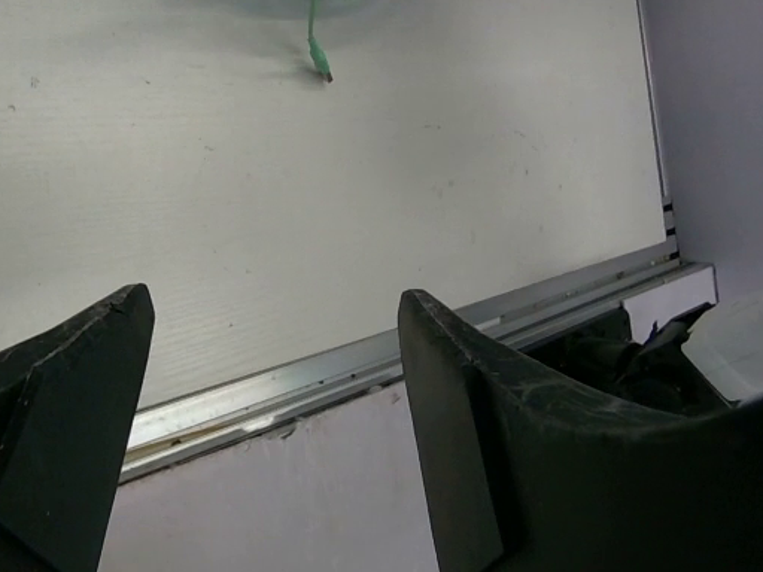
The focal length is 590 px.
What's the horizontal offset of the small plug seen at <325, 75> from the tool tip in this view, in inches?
right: 1.0 inches

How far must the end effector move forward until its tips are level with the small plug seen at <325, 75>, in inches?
roughly 11.1 inches

